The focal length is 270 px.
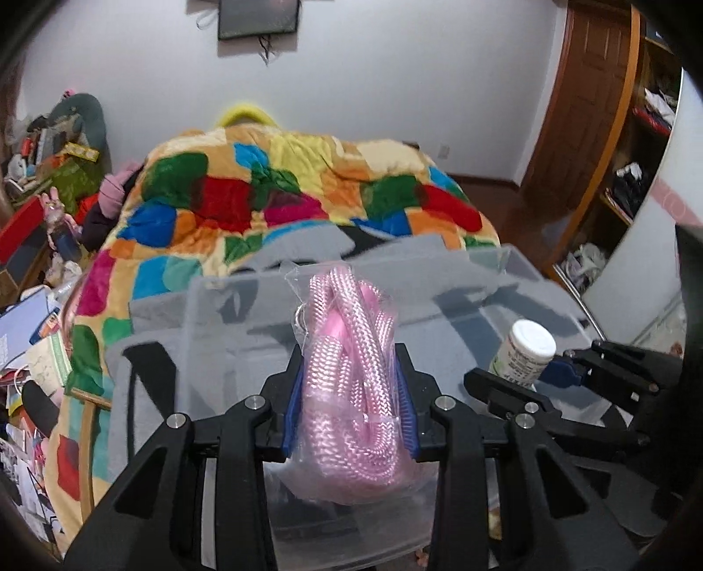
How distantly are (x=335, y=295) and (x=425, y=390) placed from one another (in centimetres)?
5.3

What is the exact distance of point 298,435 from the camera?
0.246 ft

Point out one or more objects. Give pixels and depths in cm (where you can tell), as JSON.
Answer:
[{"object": "bagged pink rope", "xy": [351, 374]}, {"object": "grey blanket", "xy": [145, 316], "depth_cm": 30.4}, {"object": "clear plastic bin", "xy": [219, 333]}]

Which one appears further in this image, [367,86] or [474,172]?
[474,172]

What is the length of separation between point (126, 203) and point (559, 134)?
2.52 meters

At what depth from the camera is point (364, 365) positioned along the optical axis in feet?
0.31

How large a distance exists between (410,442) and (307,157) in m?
0.70

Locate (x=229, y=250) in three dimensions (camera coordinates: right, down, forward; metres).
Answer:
(-0.234, -0.065, 0.475)

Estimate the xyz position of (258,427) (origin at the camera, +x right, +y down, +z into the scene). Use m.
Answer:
(-0.028, 0.042, 0.069)

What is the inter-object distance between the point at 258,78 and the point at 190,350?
4.960 ft

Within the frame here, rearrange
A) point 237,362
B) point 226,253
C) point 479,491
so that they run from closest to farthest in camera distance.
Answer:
1. point 479,491
2. point 237,362
3. point 226,253

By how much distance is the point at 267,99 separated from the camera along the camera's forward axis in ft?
3.80

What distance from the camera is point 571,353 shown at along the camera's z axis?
120mm

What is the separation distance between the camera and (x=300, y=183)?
2.106 ft

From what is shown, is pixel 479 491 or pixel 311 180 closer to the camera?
pixel 479 491

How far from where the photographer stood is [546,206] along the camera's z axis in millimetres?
1710

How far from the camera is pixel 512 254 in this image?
0.20 meters

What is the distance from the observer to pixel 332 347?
3.82 inches
